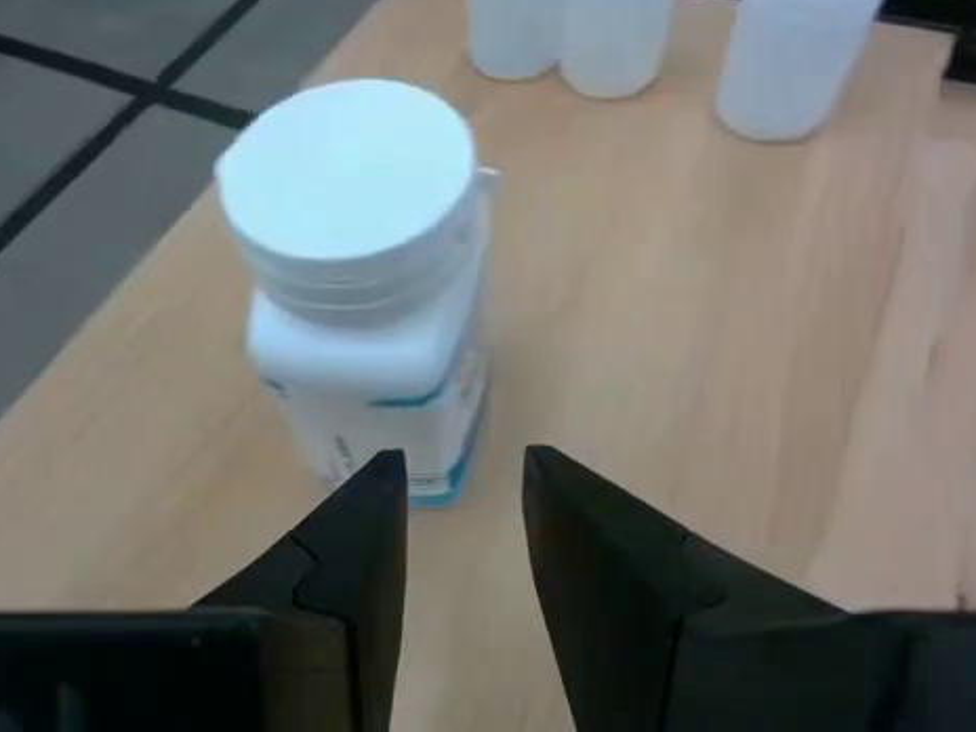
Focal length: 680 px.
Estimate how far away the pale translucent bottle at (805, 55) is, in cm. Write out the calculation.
Physical size ≈ 3.4 cm
Edges: (733, 37), (853, 67)
Size in the image = √((853 − 733)² + (67 − 37)²) = 124 px
Distance = focal length × physical size ÷ size in the image = 680 × 3.4 ÷ 124 = 18.6 cm
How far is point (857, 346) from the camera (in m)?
0.163
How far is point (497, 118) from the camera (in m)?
0.222
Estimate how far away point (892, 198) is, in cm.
18.5
